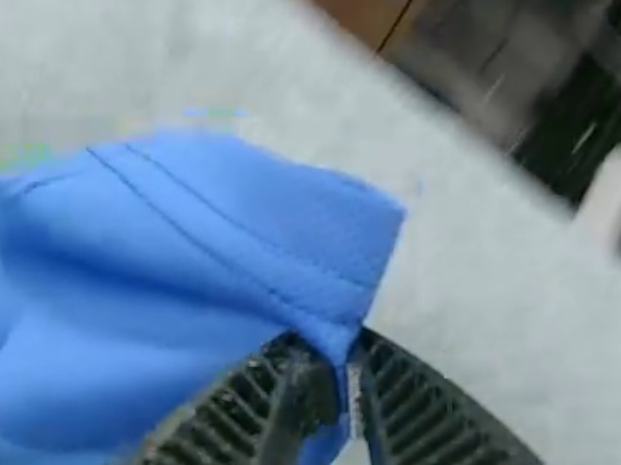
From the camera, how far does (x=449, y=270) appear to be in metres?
0.43

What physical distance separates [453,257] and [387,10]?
0.91m

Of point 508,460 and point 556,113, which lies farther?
point 556,113

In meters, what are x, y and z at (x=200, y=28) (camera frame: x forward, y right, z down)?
(0.444, -0.063, -0.119)

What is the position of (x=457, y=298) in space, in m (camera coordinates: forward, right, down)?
(0.424, 0.085, 0.038)

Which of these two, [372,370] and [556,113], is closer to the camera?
[372,370]

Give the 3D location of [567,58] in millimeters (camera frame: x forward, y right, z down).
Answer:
(1638, 571, -387)

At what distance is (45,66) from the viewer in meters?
0.40

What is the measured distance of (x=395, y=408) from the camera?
0.374 feet

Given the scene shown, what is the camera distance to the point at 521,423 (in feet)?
1.33

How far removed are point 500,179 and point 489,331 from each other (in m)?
0.10

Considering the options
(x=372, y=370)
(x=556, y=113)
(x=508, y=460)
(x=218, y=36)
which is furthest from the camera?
(x=556, y=113)

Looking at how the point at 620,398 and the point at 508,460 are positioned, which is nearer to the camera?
the point at 508,460

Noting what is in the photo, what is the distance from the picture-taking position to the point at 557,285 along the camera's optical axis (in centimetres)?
45.0

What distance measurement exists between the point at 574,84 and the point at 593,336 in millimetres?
1214

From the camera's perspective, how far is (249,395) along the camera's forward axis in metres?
0.12

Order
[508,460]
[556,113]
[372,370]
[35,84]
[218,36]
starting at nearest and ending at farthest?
[508,460] < [372,370] < [35,84] < [218,36] < [556,113]

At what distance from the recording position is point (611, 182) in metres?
1.34

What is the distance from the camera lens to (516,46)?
5.283 ft

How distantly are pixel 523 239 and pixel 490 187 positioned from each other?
39 millimetres

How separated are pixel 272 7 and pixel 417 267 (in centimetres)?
18.4

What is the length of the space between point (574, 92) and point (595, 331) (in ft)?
3.92

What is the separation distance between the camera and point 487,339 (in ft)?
1.38
